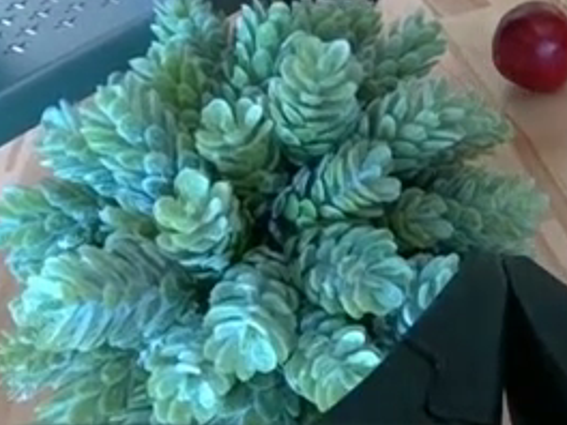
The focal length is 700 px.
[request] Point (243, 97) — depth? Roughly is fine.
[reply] around 177 mm
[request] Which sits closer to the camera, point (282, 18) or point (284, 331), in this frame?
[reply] point (284, 331)
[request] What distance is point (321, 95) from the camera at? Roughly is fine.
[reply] around 157 mm
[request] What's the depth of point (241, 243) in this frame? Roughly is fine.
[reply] around 169 mm
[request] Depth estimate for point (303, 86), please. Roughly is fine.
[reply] around 158 mm
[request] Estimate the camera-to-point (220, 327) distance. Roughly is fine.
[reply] around 155 mm
